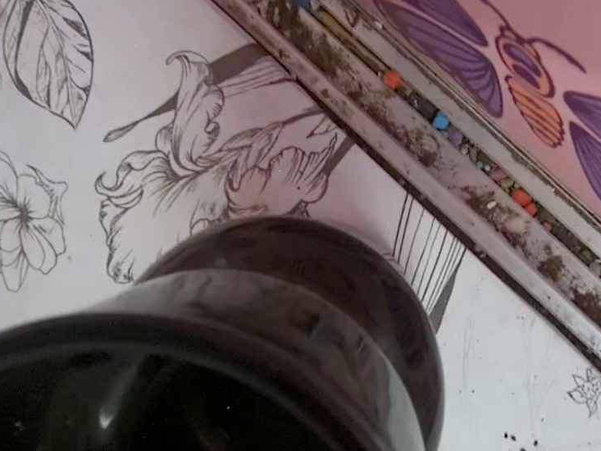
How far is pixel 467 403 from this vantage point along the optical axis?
9.79 inches

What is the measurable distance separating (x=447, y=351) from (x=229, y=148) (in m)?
0.139

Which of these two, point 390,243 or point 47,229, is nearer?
point 390,243

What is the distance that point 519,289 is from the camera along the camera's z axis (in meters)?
0.244

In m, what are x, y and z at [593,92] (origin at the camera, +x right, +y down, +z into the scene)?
(0.086, -0.037, 0.148)

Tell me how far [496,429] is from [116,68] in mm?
247

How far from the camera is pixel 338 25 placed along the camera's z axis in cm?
31.6

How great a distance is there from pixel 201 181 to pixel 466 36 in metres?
0.147

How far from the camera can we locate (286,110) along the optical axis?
0.275 metres

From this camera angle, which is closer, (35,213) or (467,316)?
(467,316)

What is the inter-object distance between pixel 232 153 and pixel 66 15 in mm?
110

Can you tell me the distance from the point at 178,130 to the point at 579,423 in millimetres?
231

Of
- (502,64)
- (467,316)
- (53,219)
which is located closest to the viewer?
(502,64)

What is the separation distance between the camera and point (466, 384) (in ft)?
0.817

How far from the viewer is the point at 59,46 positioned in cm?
30.9

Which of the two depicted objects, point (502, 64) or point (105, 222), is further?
point (105, 222)

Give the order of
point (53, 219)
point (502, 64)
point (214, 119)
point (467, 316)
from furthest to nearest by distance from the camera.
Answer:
point (53, 219)
point (214, 119)
point (467, 316)
point (502, 64)

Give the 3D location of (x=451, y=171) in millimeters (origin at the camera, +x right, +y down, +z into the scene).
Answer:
(84, -28, 293)

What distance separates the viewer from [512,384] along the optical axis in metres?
0.242

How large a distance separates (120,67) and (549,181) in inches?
8.96

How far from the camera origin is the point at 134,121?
0.297 m

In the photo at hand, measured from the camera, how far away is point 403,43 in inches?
11.70

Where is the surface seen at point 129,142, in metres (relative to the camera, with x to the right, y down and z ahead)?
(-0.080, -0.039, 0.298)
